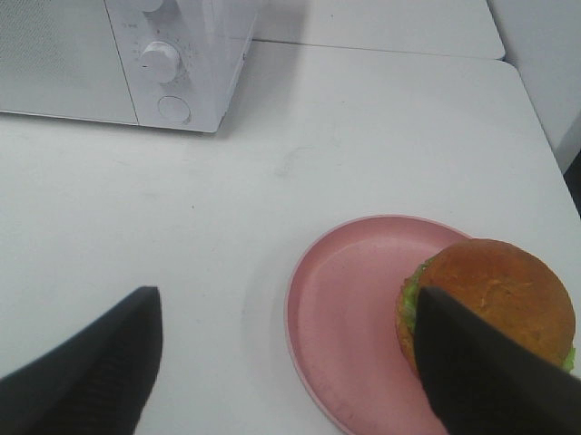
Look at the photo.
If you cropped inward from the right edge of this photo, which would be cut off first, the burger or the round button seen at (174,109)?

The burger

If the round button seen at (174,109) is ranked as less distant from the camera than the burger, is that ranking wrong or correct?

Wrong

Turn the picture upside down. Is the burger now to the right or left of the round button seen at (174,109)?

Left

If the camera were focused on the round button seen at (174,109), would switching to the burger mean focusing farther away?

No

